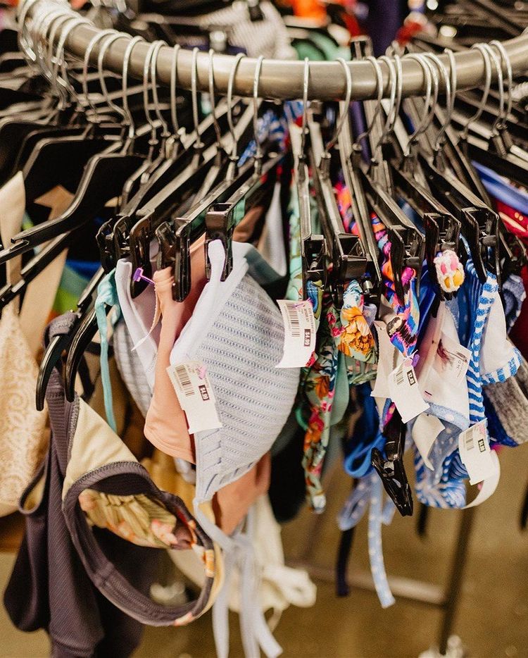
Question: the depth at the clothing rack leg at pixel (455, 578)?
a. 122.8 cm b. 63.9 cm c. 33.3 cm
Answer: a. 122.8 cm

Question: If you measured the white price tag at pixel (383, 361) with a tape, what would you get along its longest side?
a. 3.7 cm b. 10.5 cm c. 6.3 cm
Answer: c. 6.3 cm

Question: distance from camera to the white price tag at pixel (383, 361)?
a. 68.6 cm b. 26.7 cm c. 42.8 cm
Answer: a. 68.6 cm

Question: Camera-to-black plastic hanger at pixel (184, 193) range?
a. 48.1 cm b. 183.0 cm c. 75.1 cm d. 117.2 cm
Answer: c. 75.1 cm

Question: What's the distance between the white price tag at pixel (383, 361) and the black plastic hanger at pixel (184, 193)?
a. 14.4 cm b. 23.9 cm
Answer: b. 23.9 cm

